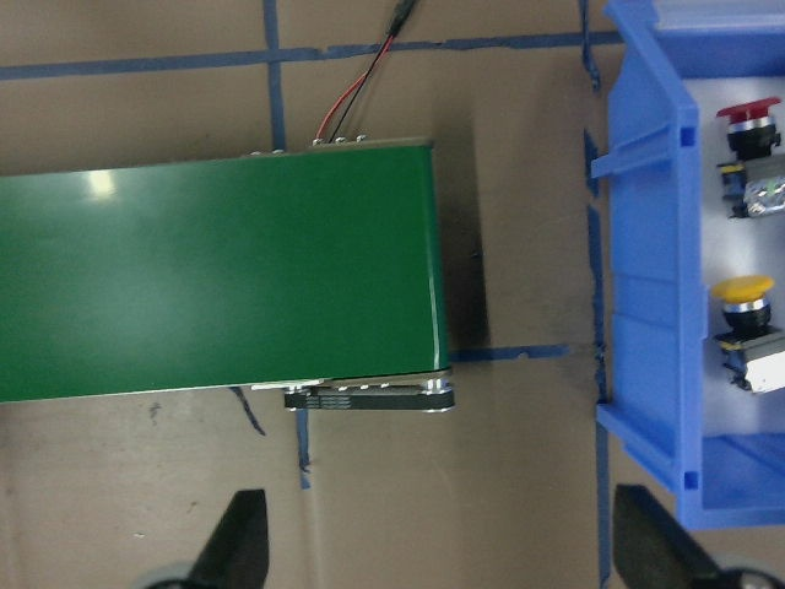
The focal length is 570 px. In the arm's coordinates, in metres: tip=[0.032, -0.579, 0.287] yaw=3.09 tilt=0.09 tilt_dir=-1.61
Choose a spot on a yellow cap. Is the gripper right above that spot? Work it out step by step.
Yellow cap: at (742, 288)
Going straight down, the gripper lands at: (414, 374)
Gap right in the picture ≈ 0.225 m
Gap up in the picture ≈ 0.053 m
Picture right, in the arm's axes = (cos(yaw), sin(yaw)) = (cos(3.09), sin(3.09)) = (-0.999, 0.052)
Picture up, in the arm's axes = (-sin(yaw), cos(yaw)) = (-0.052, -0.999)
Move = gap right × picture right + gap up × picture up = 0.225 × (-0.999, 0.052) + 0.053 × (-0.052, -0.999) = (-0.228, -0.041) m
Target = tip + move = (0.032, -0.579) + (-0.228, -0.041) = (-0.196, -0.620) m
Length of the move = √((-0.228)² + (-0.041)²) = 0.232 m
Lined up (within 0.02 m)? 0.232 ≥ 0.02, so no
